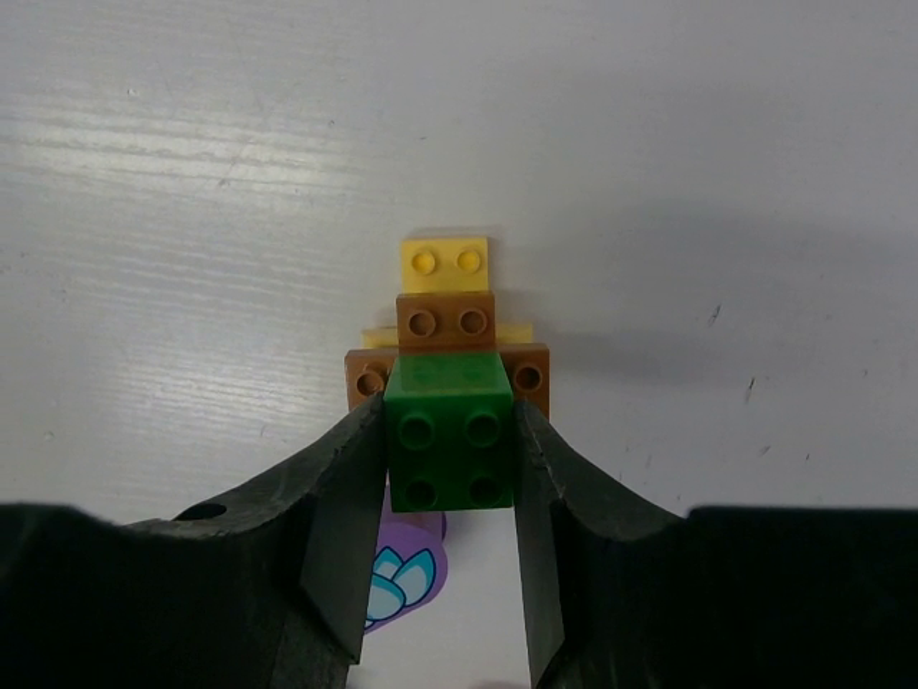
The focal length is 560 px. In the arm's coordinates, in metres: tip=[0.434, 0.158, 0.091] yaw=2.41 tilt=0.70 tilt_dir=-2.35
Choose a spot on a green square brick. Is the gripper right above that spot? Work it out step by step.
Green square brick: pixel (448, 444)
Going straight down, the gripper lands at: (450, 411)
Error right in the image ≈ 0.000 m
Error up in the image ≈ -0.006 m
Image right, in the arm's axes = (cos(yaw), sin(yaw)) = (cos(2.41), sin(2.41)) = (-0.744, 0.668)
Image up, in the arm's axes = (-sin(yaw), cos(yaw)) = (-0.668, -0.744)
Move = error right × image right + error up × image up = 0.000 × (-0.744, 0.668) + (-0.006) × (-0.668, -0.744) = (0.004, 0.004) m
Target = tip + move = (0.434, 0.158) + (0.004, 0.004) = (0.438, 0.162) m
Distance to move = √(0.004² + 0.004²) = 0.006 m
Lined up (within 0.02 m)? 0.006 < 0.02, so yes
